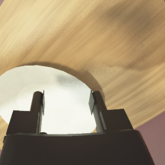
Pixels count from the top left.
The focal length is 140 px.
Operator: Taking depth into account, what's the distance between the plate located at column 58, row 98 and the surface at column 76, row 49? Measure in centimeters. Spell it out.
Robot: Eight centimetres
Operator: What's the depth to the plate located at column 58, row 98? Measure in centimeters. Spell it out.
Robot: Twenty centimetres
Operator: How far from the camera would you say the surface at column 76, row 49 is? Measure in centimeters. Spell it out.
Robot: Sixteen centimetres
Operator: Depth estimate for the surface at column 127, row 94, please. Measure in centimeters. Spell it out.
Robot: Twenty centimetres
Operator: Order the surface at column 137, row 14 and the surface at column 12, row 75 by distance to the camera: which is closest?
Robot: The surface at column 137, row 14
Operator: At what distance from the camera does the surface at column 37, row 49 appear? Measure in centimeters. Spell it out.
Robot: Sixteen centimetres
